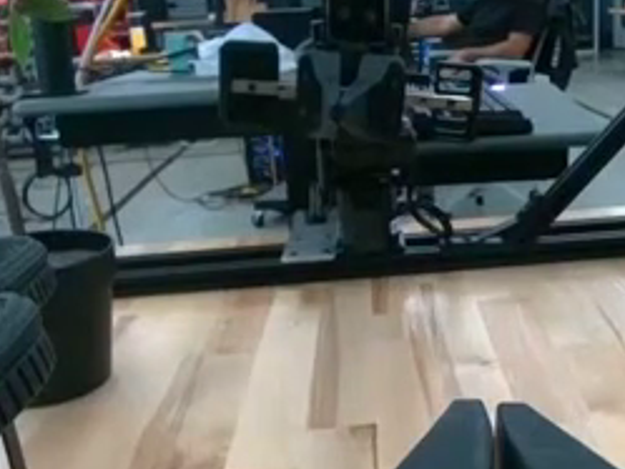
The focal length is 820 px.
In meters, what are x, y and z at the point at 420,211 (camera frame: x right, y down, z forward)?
(0.108, -0.022, 0.796)

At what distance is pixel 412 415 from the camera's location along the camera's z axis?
1.616 feet

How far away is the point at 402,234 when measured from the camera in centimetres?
77.9

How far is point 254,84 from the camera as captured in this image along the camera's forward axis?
0.60 metres

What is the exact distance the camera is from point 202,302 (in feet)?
2.34

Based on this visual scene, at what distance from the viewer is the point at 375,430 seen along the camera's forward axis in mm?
483

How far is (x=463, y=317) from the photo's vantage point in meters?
0.61

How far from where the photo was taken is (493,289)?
0.66 m

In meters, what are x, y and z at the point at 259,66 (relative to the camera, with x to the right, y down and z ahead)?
(-0.035, -0.119, 0.598)

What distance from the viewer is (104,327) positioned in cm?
59.4

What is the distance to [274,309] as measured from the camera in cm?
67.4
